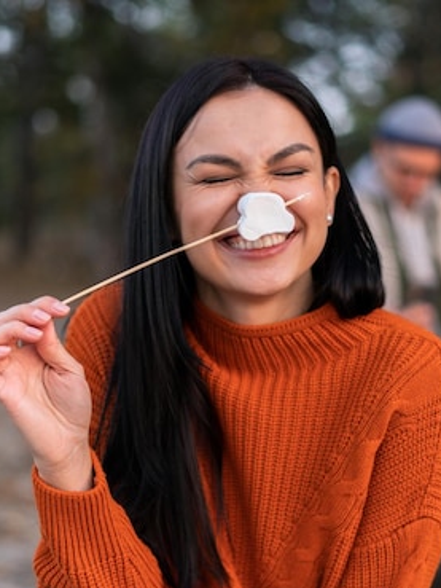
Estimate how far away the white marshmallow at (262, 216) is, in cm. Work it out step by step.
Endpoints: (237, 221), (295, 221)
Actual size ≈ 9.5 cm
Size in pixels = 295 − 237 = 58 px
Focal length ≈ 970 px
Distance from the camera = focal length × actual size ÷ size in pixels = 970 × 9.5 ÷ 58 = 158.9 cm
